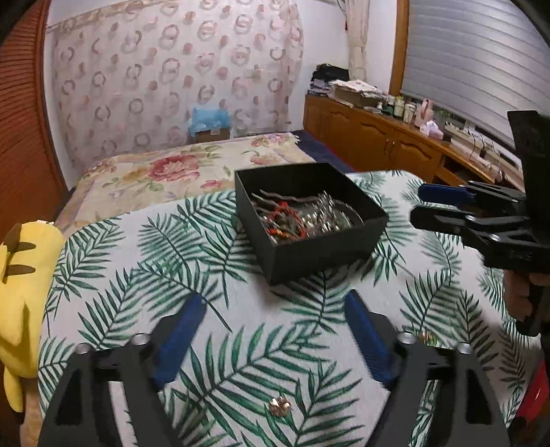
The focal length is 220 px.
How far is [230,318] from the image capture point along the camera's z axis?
0.173m

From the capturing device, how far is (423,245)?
257 mm

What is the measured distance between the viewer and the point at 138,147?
5.406 feet

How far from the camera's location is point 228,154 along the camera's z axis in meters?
1.150

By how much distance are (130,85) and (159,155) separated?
94.4 cm

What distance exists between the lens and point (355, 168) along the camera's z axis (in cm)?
170.9

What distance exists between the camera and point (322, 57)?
1.779 m

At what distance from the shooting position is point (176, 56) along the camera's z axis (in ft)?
4.375

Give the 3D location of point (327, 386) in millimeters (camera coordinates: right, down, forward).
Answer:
(40, 121, 130)

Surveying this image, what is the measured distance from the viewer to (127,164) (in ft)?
3.327

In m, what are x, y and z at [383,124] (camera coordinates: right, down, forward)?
(0.764, -0.707, 1.330)

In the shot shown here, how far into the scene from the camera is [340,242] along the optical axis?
193 millimetres

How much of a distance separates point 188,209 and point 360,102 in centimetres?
170.8

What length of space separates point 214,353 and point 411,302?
195mm

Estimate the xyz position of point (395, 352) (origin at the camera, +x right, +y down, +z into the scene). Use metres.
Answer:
(0.044, 0.046, 0.062)

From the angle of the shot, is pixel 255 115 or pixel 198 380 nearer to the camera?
pixel 198 380

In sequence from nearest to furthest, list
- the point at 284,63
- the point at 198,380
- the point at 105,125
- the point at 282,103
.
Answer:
the point at 198,380
the point at 105,125
the point at 284,63
the point at 282,103

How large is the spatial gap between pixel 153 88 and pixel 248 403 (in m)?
2.077

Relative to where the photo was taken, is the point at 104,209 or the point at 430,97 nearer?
the point at 104,209

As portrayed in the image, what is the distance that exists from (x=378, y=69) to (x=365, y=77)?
0.564 ft

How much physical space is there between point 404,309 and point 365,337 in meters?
0.145

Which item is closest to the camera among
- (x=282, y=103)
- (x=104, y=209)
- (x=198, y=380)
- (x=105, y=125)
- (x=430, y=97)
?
(x=198, y=380)

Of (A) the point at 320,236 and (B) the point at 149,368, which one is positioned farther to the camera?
(A) the point at 320,236
